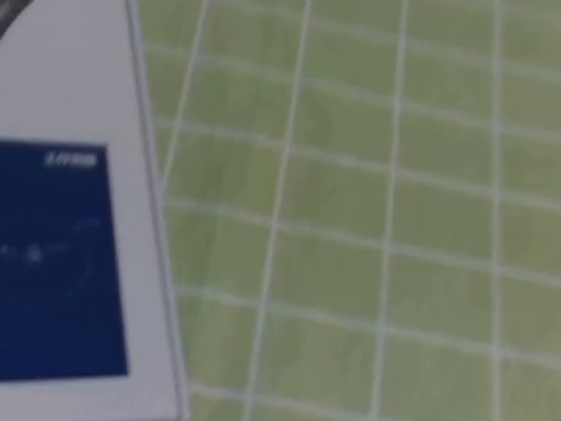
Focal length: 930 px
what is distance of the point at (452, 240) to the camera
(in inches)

15.6

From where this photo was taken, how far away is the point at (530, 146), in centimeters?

43.2

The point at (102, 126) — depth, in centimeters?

39.4

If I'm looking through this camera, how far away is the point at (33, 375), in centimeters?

33.0

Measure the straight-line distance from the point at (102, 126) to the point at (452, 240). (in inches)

6.1

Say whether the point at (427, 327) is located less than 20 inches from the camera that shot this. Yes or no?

yes

